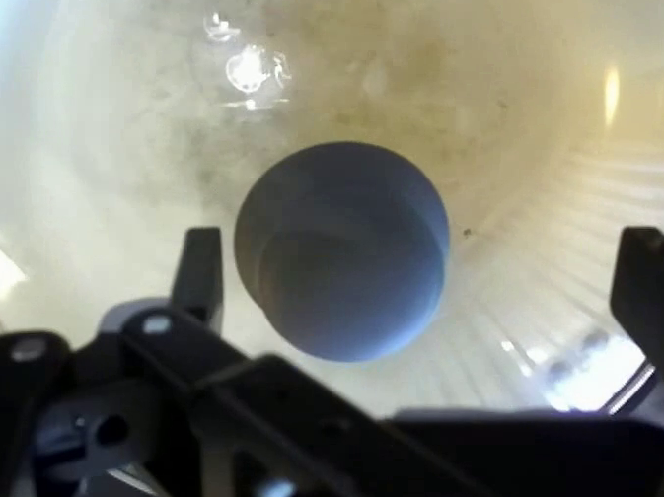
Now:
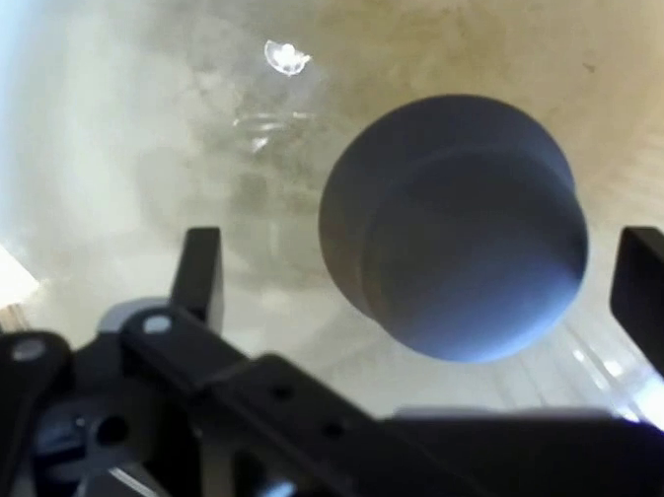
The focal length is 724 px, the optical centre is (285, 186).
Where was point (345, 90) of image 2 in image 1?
[285, 117]
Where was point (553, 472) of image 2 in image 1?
on the gripper
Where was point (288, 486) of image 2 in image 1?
on the gripper
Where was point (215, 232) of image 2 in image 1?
on the gripper
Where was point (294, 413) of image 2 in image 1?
on the gripper
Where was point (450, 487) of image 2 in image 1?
on the gripper
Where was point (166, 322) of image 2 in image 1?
on the gripper
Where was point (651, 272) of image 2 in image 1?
on the gripper
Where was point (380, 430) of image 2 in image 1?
on the gripper
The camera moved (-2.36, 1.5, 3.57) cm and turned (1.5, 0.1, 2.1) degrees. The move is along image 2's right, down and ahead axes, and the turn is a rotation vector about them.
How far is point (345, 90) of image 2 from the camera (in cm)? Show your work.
In image 1: (285, 117)
Lens distortion: small
Corrected for the turn = (285, 117) rotated by (-1.5, -0.1, -2.1) degrees = (282, 136)
Disparity in x = 282 - 345 = -63 px
Pixels from centre = 282 - 285 = -3 px
Depth = (focal length * move right - pixels from centre * move ahead) / disparity = (724 * (-2.36) - (-3) * 3.57) / (-63) = (-1708.64 - (-10.71)) / (-63) = -1697.93 / (-63) = 27.0 cm
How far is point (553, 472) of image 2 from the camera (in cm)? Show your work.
In image 1: it moves with the camera, so can't triangulate
Estimated depth: about 8.7 cm
